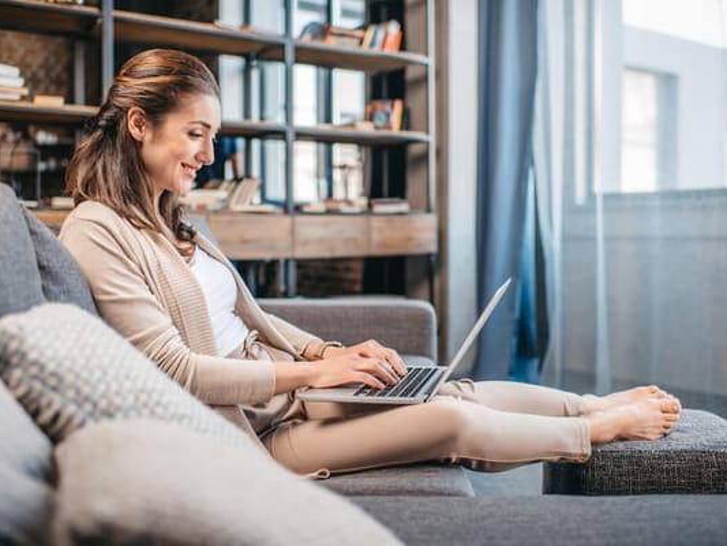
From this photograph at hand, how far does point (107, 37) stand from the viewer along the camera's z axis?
9.80 feet

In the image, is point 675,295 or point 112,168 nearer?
point 112,168

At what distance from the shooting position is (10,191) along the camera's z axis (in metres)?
1.14

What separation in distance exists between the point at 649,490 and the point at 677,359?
1.91 metres

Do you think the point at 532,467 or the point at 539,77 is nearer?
the point at 532,467

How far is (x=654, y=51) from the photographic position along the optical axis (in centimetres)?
312

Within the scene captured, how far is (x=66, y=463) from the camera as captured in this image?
2.01 ft

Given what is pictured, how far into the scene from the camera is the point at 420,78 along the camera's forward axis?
3806 millimetres

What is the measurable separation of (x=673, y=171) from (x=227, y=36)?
1900mm

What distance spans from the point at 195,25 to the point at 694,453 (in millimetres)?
2611

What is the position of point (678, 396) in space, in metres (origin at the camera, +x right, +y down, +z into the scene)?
(1.22, 0.48, 3.01)

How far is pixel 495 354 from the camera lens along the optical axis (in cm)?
362

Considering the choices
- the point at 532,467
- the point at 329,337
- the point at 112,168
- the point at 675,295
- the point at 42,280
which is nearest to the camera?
the point at 42,280

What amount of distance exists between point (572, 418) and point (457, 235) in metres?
2.53

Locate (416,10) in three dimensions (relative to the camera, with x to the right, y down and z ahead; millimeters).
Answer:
(260, -1286, 3816)

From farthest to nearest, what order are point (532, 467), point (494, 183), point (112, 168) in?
1. point (494, 183)
2. point (532, 467)
3. point (112, 168)

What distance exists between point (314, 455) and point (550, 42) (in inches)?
105

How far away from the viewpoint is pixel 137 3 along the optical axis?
5.75 m

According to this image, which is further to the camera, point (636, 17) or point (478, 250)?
point (478, 250)

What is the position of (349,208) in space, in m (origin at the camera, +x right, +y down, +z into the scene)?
(-0.06, -0.30, 3.55)

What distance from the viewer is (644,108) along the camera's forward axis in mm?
3154

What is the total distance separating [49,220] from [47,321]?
2.27 metres

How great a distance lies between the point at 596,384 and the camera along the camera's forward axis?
10.7 ft
